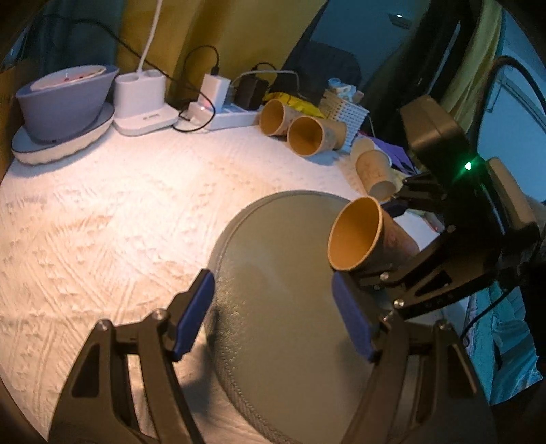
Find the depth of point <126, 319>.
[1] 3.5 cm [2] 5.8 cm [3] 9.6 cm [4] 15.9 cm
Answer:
3
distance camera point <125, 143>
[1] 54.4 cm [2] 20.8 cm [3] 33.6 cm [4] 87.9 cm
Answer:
2
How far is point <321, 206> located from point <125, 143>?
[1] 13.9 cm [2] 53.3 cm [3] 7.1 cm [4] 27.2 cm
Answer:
4
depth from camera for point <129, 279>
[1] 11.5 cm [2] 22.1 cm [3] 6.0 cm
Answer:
1
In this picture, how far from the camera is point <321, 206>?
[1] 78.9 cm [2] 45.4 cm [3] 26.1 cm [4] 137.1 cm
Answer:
3
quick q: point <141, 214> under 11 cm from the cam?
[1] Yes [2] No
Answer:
2
